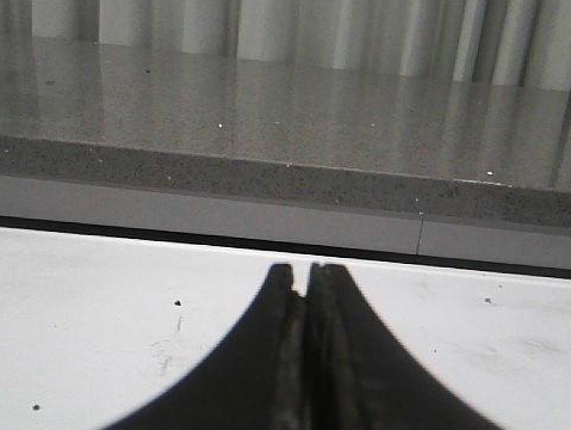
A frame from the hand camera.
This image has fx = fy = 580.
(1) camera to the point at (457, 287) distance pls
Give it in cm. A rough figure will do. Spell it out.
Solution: Fifty-six centimetres
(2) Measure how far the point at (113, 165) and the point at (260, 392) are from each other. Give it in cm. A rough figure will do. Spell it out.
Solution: Fifty-four centimetres
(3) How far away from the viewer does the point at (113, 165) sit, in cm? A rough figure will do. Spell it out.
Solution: Fifty-eight centimetres
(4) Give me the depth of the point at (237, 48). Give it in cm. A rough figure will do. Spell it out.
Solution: One hundred thirteen centimetres
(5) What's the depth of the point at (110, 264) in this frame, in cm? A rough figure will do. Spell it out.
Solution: Fifty-five centimetres
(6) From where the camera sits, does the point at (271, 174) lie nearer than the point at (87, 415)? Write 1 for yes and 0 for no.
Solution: 0
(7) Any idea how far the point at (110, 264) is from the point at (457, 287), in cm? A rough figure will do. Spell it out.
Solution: Thirty-three centimetres
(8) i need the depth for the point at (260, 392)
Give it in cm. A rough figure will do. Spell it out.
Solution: Seven centimetres
